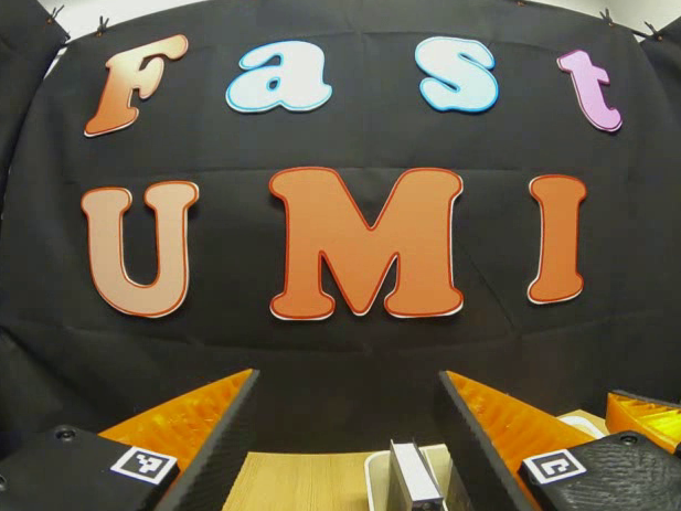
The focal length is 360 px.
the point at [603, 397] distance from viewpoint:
21.0 in
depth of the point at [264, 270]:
19.7 in
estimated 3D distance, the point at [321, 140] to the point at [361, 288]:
9.8 in
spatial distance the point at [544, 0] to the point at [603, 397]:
39.1 in
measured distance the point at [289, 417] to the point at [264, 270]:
10.9 in
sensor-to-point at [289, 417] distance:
20.2 in
